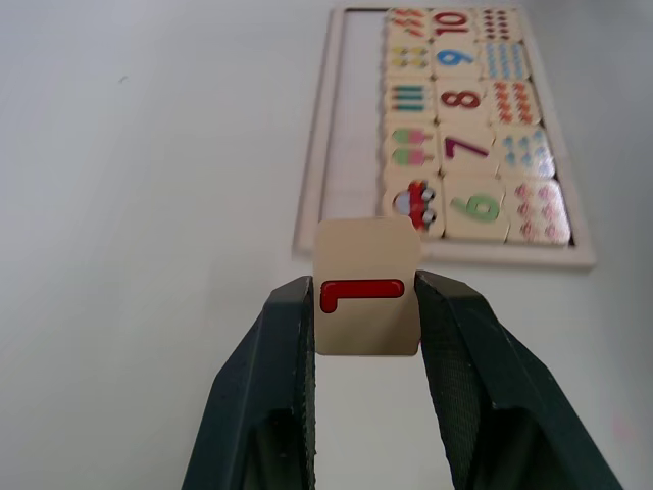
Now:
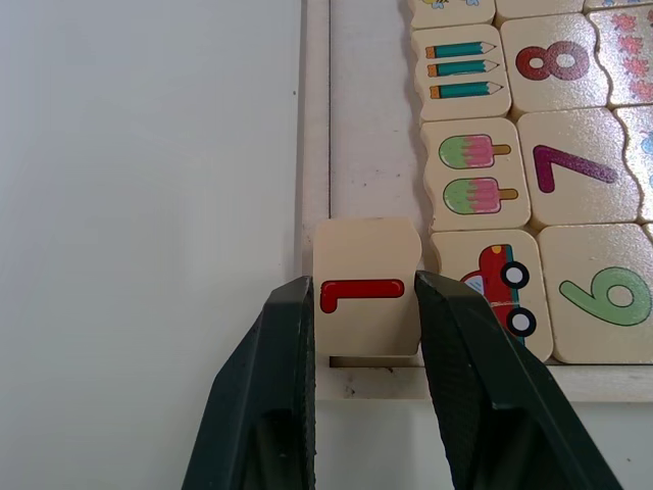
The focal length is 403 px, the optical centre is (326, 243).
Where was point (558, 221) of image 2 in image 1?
[454, 172]
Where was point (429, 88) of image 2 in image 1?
[391, 105]
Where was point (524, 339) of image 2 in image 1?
[429, 226]
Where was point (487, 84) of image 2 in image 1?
[424, 106]
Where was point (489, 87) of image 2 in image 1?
[424, 107]
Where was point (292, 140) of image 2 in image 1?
[309, 126]
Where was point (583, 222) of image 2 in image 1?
[467, 173]
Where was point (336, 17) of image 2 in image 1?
[343, 68]
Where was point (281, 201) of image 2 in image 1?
[299, 156]
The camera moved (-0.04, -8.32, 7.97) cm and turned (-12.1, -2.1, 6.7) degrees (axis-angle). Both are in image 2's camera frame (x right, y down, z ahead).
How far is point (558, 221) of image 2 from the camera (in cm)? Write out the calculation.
Same point in image 1: (454, 172)
Lens distortion: small
With the camera's turn undone = (454, 172) rotated by (12.1, 2.1, -6.7) degrees = (465, 61)
Shift in y = 61 − 221 = -160 px
Pixels from centre = 61 − 243 = -182 px
Depth = (focal length × move down − pixels from centre × move ahead) ÷ shift = (403 × (-8.32) − (-182) × 7.97) ÷ (-160) = (-3352.96 − (-1450.54)) ÷ (-160) = -1902.42 ÷ (-160) = 11.9 cm
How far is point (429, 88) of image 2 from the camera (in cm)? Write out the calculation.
Same point in image 1: (391, 105)
Lens distortion: small
With the camera's turn undone = (391, 105) rotated by (12.1, 2.1, -6.7) degrees = (390, -9)
Shift in y = -9 − 88 = -97 px
Pixels from centre = -9 − 243 = -252 px
Depth = (focal length × move down − pixels from centre × move ahead) ÷ shift = (403 × (-8.32) − (-252) × 7.97) ÷ (-97) = (-3352.96 − (-2008.44)) ÷ (-97) = -1344.52 ÷ (-97) = 13.9 cm
